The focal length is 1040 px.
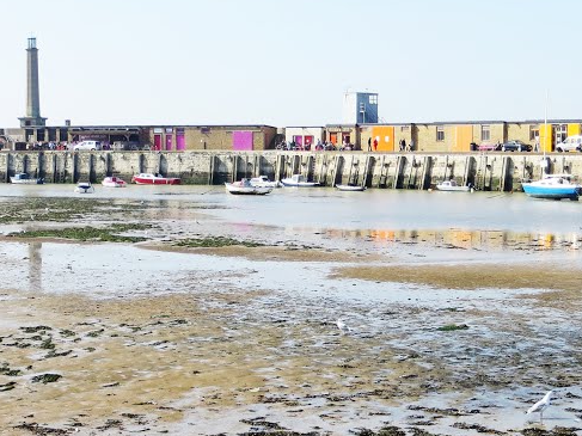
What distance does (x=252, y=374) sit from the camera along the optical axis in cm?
1533

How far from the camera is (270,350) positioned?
56.3 feet

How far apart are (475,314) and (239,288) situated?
21.6 ft

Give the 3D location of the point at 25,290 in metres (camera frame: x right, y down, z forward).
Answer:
(-6.11, 1.69, 24.76)

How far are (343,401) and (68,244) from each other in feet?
81.6

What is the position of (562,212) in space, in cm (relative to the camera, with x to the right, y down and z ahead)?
(1456, -32, 5505)

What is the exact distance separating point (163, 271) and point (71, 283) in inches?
126

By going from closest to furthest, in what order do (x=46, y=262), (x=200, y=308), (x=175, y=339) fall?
1. (x=175, y=339)
2. (x=200, y=308)
3. (x=46, y=262)

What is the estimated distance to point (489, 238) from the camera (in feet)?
129

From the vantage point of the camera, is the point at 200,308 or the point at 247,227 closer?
the point at 200,308

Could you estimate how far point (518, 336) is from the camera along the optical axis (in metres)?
18.2

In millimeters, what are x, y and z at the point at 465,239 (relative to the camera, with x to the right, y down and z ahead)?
(6579, 814, 38960)

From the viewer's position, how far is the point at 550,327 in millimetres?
19075

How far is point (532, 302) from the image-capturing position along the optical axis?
878 inches

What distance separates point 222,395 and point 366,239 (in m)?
25.3

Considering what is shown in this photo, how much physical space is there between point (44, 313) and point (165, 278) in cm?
595

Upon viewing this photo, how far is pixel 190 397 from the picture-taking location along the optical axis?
14036 mm

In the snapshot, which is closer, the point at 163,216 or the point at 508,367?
the point at 508,367

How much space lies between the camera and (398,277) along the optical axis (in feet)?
89.0

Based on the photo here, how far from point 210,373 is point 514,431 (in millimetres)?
5208

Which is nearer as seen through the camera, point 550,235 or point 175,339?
point 175,339

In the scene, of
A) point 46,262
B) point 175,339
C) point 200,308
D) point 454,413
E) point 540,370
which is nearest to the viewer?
point 454,413

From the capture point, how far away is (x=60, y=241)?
37839 mm
